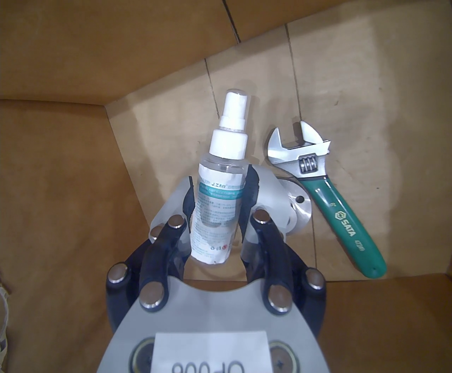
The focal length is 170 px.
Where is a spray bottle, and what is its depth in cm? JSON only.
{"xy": [223, 169], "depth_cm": 10.9}
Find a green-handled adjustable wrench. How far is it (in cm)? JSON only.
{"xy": [305, 162], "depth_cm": 12.1}
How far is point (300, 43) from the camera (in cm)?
10.7
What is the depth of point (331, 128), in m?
0.117
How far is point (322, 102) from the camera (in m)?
0.114
